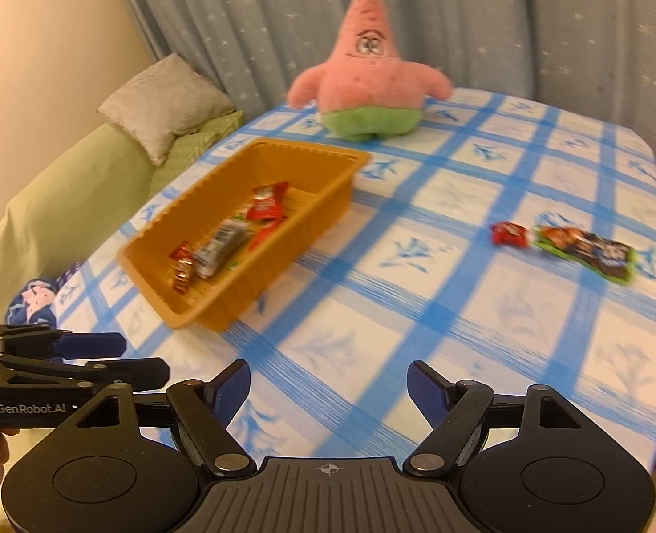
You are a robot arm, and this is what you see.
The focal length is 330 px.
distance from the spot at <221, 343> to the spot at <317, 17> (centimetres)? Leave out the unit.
84.8

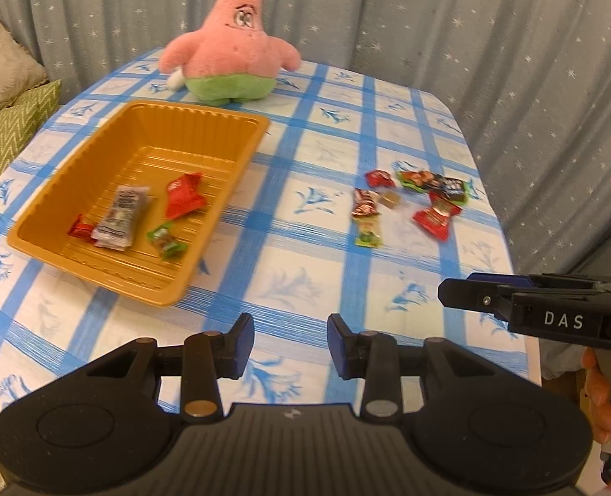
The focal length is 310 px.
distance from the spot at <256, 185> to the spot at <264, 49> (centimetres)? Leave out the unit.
23.4

